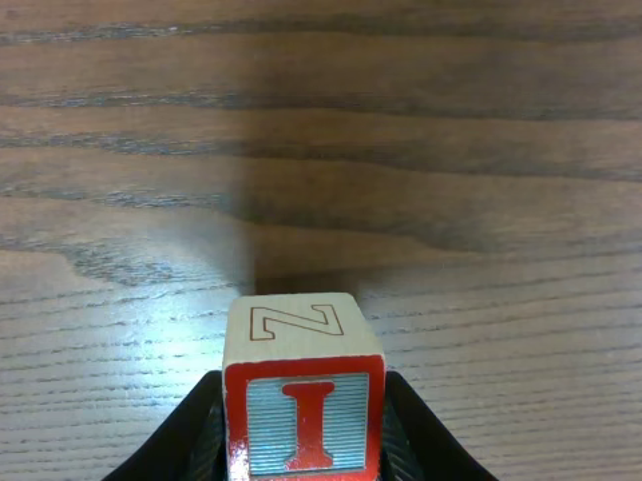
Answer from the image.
### Checking: how far is the point at (54,368) from my camera right now? Use mm. Number only.
122

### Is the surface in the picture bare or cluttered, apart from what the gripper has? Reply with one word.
Bare

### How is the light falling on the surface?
Light reflects off the surface as a bright glare on the left, while other parts look darker.

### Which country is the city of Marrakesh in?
Morocco

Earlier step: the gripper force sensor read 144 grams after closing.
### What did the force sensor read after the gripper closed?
It read 144 grams.

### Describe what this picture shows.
A gripper with black fingers holds a small block marked with letters above a brown wood-grain surface.

### Of the wooden block at (302,388) and the point at (466,44), which one is farther from the camera?
point at (466,44)

### What's the depth of the point at (74,214) in this frame? Use mm. Number only.
111

